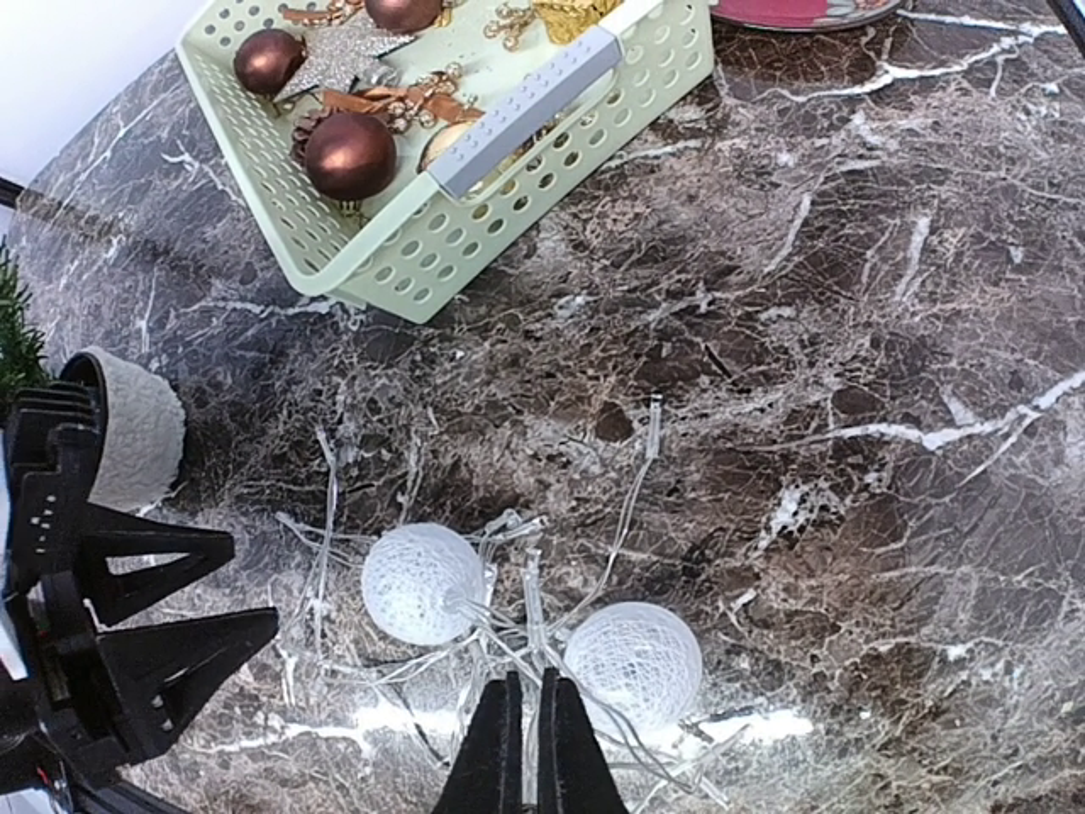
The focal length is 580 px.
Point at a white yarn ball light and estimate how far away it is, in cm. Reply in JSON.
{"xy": [424, 572], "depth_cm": 21.3}
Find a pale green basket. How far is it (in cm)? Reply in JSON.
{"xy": [443, 221], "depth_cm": 21.5}
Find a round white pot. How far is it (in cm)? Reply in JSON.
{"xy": [141, 407], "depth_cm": 29.6}
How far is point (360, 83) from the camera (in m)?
0.31
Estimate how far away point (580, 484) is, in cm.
23.6
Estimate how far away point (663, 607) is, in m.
0.22
